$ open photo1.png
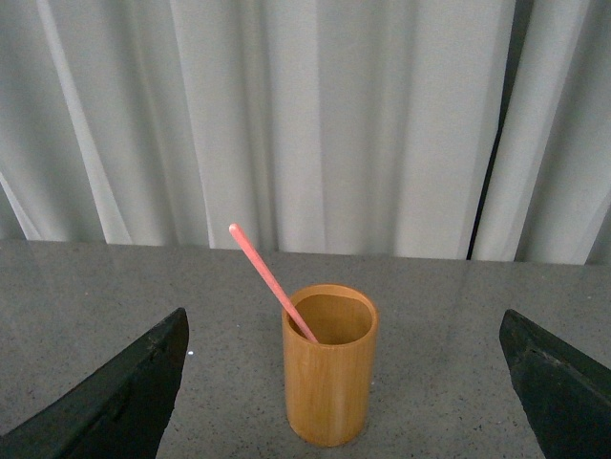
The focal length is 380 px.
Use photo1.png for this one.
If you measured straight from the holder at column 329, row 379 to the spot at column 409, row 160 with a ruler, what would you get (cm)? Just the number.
36.4
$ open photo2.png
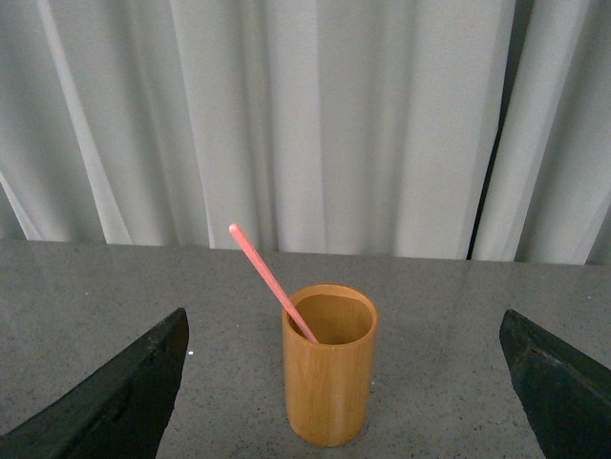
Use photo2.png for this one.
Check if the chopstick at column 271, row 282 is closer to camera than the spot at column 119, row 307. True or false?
True
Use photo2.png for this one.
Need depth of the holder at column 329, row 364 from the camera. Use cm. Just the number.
29.8
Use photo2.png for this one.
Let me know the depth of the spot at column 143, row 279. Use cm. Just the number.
59.5
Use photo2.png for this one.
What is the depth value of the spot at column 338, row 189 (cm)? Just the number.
58.7
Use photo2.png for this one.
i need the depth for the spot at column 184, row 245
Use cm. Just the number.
72.7
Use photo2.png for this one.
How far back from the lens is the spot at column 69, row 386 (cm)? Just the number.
42.0
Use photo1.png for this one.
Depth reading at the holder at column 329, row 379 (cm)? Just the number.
30.7
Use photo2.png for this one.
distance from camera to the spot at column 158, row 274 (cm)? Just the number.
60.4
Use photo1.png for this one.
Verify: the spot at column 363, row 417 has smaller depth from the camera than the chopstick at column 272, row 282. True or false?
False
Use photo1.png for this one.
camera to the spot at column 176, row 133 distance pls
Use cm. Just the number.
61.4
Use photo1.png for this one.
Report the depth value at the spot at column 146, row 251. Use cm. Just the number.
66.6
